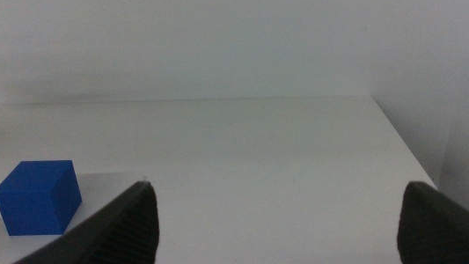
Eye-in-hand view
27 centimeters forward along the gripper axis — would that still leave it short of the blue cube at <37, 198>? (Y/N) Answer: N
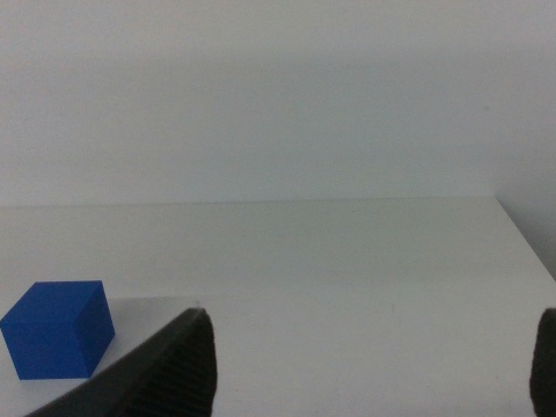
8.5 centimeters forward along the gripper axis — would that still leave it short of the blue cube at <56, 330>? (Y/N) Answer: Y
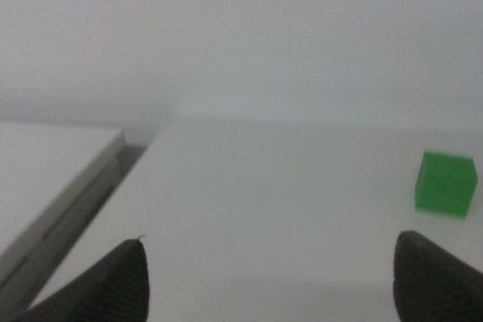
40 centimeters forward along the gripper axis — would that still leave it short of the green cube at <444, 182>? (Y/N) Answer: N
